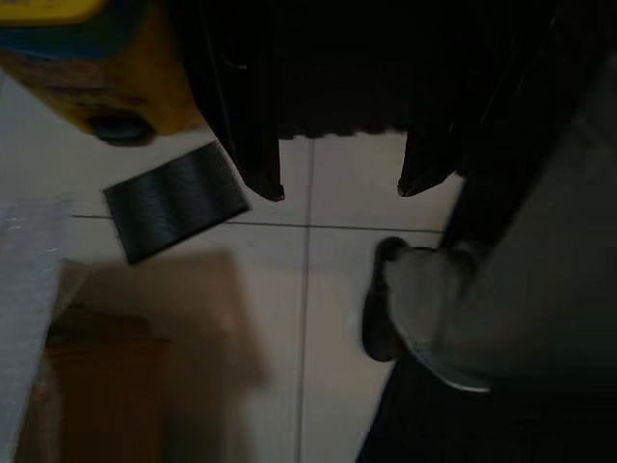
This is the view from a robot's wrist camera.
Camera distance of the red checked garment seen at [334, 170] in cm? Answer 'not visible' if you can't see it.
not visible
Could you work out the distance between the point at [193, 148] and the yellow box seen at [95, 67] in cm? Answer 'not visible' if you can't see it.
Close to 19.7 cm.
